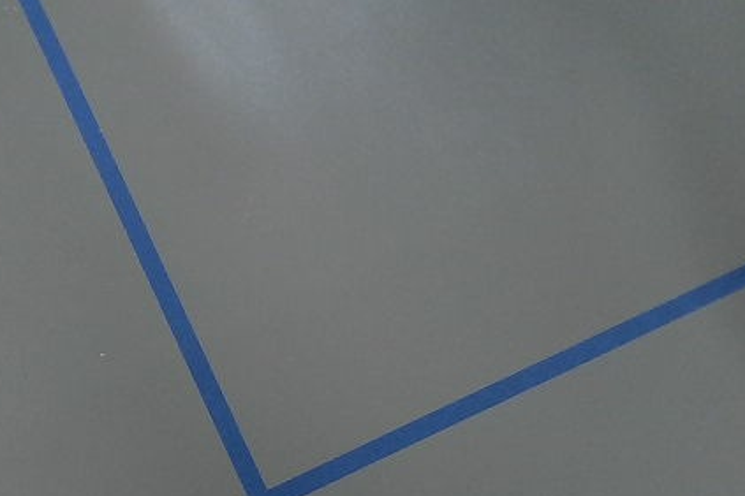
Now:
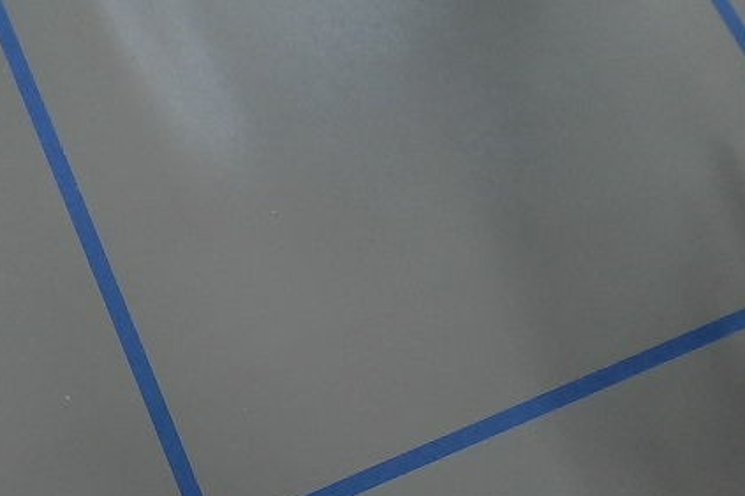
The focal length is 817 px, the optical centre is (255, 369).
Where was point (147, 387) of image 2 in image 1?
[185, 340]
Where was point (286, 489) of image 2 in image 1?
[337, 441]
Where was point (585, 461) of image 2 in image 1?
[655, 398]
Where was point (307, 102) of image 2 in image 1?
[340, 27]
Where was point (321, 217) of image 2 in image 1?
[361, 150]
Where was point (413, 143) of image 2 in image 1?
[456, 66]
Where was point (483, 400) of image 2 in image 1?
[543, 338]
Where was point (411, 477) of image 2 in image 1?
[470, 423]
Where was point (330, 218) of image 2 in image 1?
[371, 151]
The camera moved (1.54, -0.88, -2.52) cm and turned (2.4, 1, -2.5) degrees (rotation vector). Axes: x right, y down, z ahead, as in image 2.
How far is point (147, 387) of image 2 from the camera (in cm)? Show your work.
Same point in image 1: (185, 340)
Lens distortion: small
Without the rotation = (185, 340) rotated by (-2.4, -1, 2.5) degrees = (171, 371)
Parallax in x = 171 - 147 = 24 px
Pixels from centre = 171 - 255 = -84 px
Depth = (focal length · move right - pixels from centre · move ahead) / parallax = (817 · 1.54 - (-84) · (-2.52)) / 24 = (1258.18 - 211.68) / 24 = 1046.5 / 24 = 43.6 cm
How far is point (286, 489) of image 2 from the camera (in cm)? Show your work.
Same point in image 1: (337, 441)
Lens distortion: small
Without the rotation = (337, 441) rotated by (-2.4, -1, 2.5) degrees = (319, 479)
Parallax in x = 319 - 286 = 33 px
Pixels from centre = 319 - 255 = 64 px
Depth = (focal length · move right - pixels from centre · move ahead) / parallax = (817 · 1.54 - 64 · (-2.52)) / 33 = (1258.18 - (-161.28)) / 33 = 1419.46 / 33 = 43.0 cm
